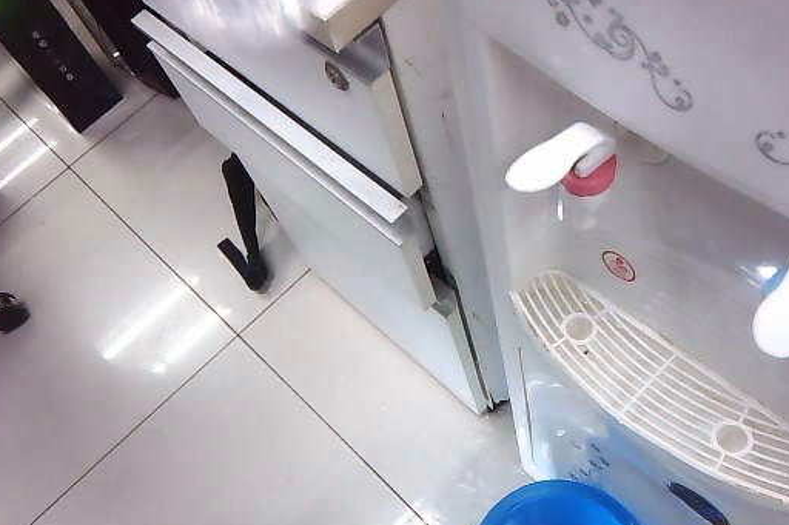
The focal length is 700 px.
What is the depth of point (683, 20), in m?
0.22
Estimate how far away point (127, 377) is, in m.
1.31
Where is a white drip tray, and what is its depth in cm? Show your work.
Location: (637, 374)
Edges: (638, 432), (689, 357)
Apparent span = √((689 − 638)² + (432 − 357)²) = 91 px
Actual span ≈ 6.1 cm
Distance = focal length × actual span ÷ apparent span = 700 × 6.1 ÷ 91 = 46.9 cm
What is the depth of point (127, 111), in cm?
162.5
